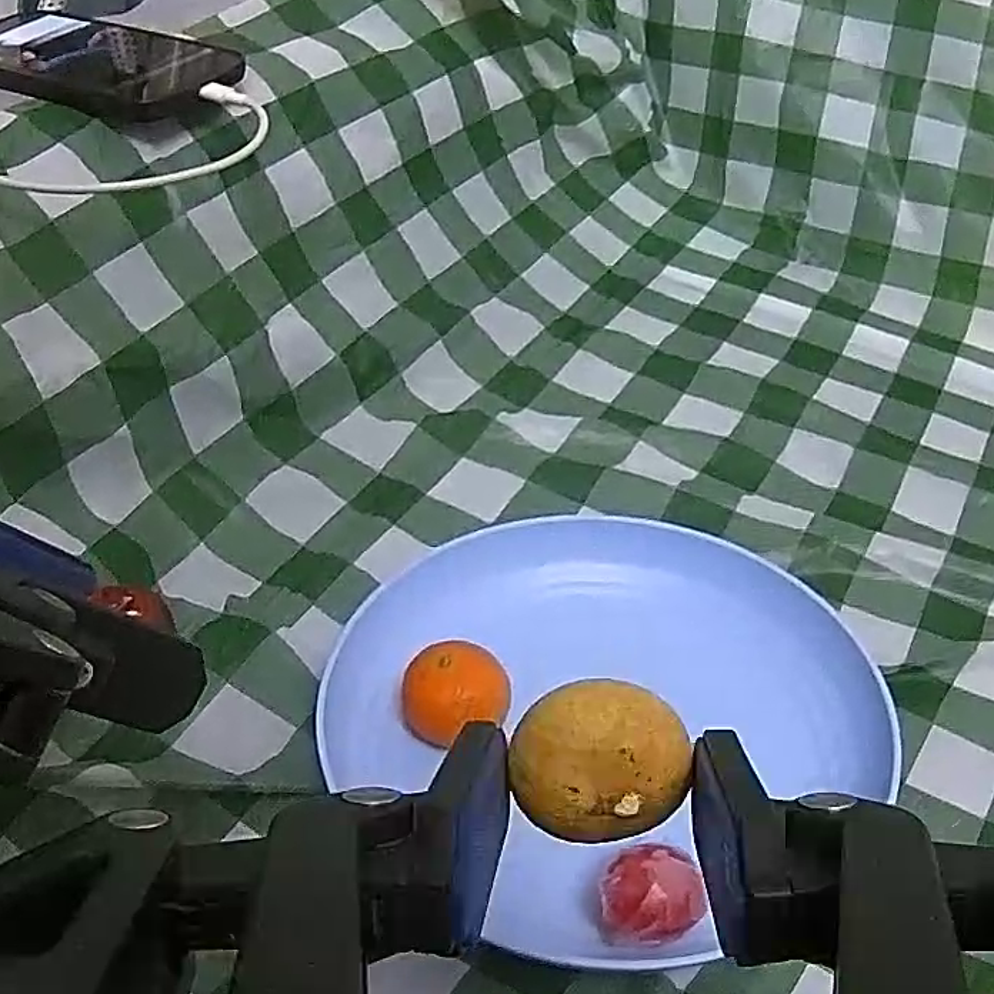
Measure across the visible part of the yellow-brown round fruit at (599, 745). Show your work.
Physical size ≈ 2.2 cm
Opposite edges: (599, 680), (599, 841)
Size in the image = 841 − 680 = 161 px
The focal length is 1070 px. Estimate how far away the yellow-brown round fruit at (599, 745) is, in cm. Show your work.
Distance = focal length × physical size ÷ size in the image = 1070 × 2.2 ÷ 161 = 14.6 cm
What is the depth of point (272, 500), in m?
0.440
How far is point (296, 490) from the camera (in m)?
0.448
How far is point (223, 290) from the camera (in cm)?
43.8
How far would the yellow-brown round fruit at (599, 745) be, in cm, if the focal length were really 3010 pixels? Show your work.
Distance = focal length × physical size ÷ size in the image = 3010 × 2.2 ÷ 161 = 41.1 cm
